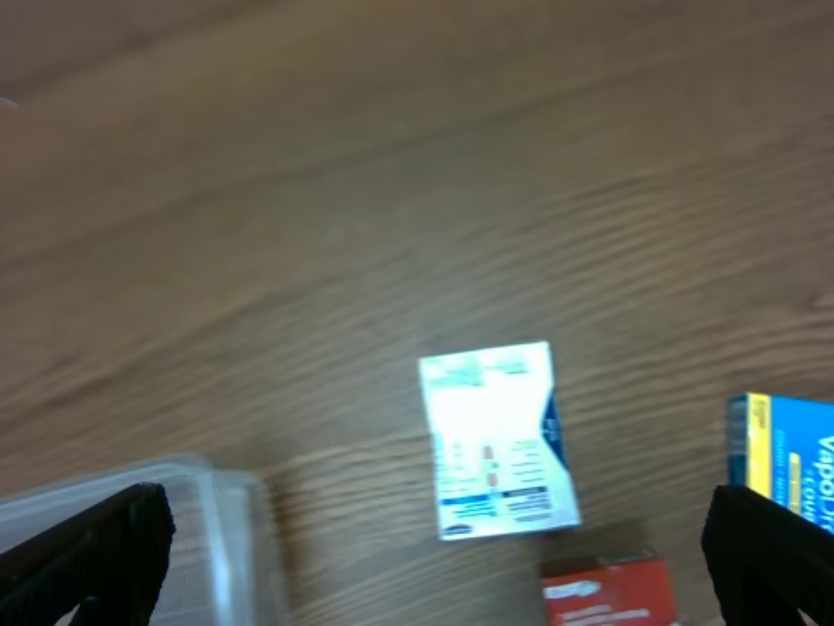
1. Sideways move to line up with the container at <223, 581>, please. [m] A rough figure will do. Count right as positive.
-0.10
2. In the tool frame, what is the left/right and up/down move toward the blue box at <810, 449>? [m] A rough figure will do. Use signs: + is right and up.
(+0.22, -0.14)
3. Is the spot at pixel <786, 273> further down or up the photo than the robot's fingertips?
up
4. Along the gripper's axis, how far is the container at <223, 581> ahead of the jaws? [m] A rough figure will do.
0.12
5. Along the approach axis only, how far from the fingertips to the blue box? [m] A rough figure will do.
0.19
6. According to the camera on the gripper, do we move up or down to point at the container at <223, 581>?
down
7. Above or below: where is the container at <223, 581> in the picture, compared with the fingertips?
below
